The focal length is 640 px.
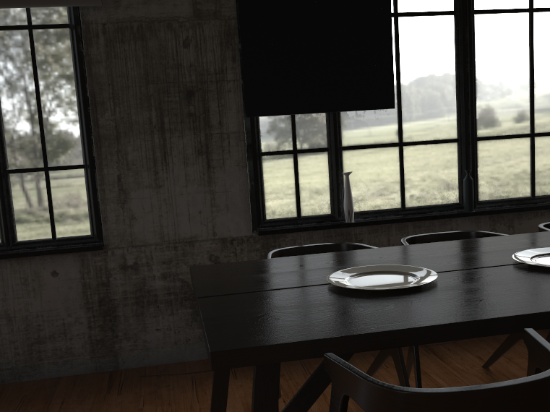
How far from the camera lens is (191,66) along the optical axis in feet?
16.0

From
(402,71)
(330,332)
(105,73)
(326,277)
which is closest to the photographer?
(330,332)

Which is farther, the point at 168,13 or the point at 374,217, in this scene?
the point at 374,217

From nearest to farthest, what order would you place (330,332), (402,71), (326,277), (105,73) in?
(330,332)
(326,277)
(105,73)
(402,71)

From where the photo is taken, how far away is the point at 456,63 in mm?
5333

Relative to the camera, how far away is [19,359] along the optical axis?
484cm

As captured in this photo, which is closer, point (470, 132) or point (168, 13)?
point (168, 13)

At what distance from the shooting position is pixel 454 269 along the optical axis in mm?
3218

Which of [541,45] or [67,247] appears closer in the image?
[67,247]

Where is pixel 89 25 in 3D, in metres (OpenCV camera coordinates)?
(-1.35, -1.31, 4.71)

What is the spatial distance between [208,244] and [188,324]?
65 centimetres

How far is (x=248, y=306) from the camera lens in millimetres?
2770

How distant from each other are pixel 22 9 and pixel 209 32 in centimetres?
137

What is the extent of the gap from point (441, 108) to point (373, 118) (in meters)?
0.60

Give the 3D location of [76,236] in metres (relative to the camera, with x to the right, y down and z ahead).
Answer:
(-1.52, 0.24, 4.93)

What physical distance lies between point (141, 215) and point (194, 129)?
0.77 m

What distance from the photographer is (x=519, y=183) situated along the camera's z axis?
5534mm

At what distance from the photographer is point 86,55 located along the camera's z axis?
15.5ft

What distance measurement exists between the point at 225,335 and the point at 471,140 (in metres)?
3.66

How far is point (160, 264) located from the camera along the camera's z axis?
4962 millimetres

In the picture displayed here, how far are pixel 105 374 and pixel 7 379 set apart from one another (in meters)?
0.73

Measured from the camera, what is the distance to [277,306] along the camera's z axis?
2.75 metres

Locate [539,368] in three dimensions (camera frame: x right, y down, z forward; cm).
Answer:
(89, 55, 213)
